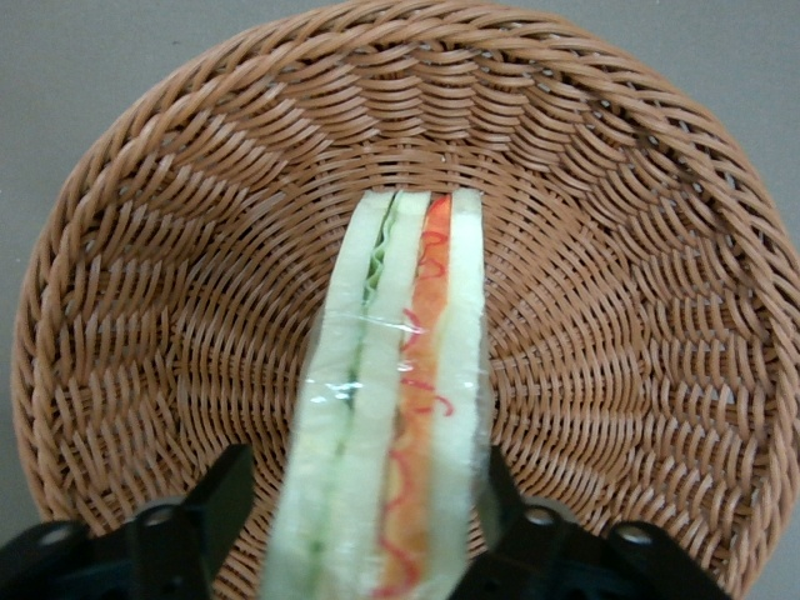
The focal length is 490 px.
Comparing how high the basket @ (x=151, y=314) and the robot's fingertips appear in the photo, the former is higher.
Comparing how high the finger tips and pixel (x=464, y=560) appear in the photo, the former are higher.
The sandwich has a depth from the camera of 134 millimeters.
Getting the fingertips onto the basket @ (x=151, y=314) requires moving 94 millimeters left, 42 millimeters up and 49 millimeters forward.
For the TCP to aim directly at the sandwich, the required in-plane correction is 9 millimeters right and 27 millimeters up.
